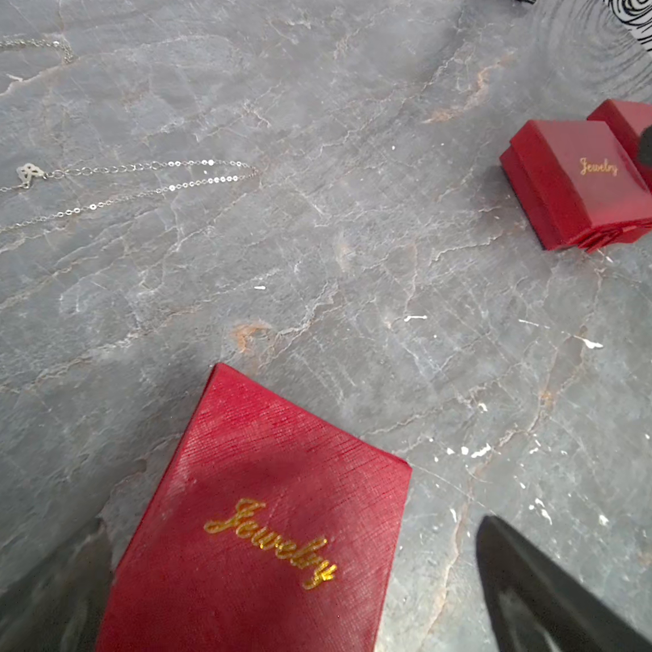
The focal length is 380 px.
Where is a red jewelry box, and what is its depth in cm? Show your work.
Position in the image: (259, 556)
Edge pixels: (150, 502), (380, 615)
Apparent size = sqrt((380 - 150)**2 + (615 - 502)**2) = 256 px
Real size ~ 8.3 cm
Depth = focal length * real size / apparent size = 380 * 8.3 / 256 = 12.3 cm
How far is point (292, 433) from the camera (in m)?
0.139
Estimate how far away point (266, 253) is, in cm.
20.6
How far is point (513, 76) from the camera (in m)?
0.360
